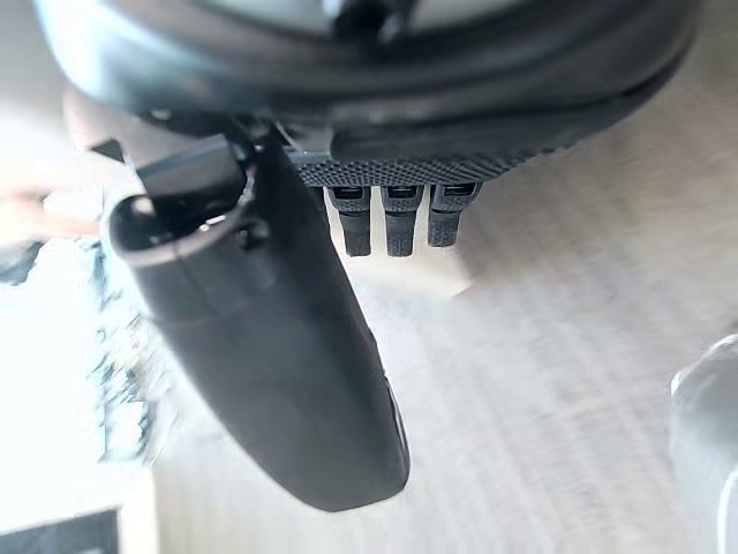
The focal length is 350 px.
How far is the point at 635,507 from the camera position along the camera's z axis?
1.615ft

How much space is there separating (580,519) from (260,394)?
677 millimetres

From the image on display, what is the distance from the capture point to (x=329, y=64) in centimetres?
4.5

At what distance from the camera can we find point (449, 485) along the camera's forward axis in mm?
677

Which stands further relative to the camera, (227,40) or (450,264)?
(450,264)

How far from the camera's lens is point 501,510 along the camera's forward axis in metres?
0.61

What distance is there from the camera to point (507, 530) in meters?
0.60

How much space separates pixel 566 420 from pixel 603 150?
0.45m

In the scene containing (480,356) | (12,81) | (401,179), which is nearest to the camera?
(401,179)

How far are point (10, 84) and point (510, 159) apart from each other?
30.4cm

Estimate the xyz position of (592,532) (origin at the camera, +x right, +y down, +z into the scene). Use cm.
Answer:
(33.3, 38.3, 52.0)

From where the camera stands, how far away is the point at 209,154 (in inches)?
2.01

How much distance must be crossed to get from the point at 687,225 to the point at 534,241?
213 millimetres

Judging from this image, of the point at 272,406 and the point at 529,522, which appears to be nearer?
the point at 272,406

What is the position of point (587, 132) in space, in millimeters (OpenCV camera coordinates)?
(36, -25, 58)

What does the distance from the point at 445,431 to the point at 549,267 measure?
0.38 m

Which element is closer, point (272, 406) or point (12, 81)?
point (272, 406)

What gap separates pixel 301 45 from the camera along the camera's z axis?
0.04 meters

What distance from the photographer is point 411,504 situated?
0.72 metres

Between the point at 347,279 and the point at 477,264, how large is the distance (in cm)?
66.8

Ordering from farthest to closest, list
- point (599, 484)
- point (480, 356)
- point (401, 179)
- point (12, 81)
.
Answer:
point (480, 356), point (599, 484), point (12, 81), point (401, 179)

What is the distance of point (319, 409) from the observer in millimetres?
69

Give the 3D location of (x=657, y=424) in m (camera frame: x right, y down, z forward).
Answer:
(0.407, 0.205, 0.491)
